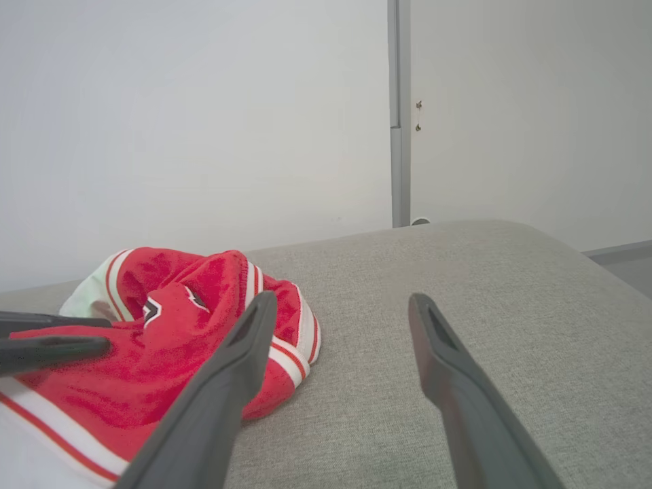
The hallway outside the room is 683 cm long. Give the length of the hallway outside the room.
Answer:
683 cm
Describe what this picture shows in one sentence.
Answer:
A crumpled red and white piece of fabric lies on a grey textured surface in front of pale walls, with dark gripper fingers reaching in from the left and bottom.
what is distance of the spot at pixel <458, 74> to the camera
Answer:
The spot at pixel <458, 74> is at a depth of 55.5 cm.
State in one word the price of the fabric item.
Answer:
Unknown
